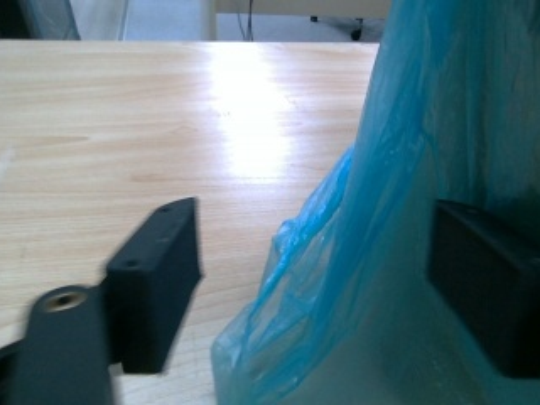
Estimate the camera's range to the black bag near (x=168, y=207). The camera can't see the black bag from here.
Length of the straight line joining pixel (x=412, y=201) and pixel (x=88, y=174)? around 9.1 inches
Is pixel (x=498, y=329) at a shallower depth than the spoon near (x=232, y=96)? There isn't a spoon in this view.
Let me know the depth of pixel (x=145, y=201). around 9.6 inches
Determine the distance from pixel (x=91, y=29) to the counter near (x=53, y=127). around 85.2 inches
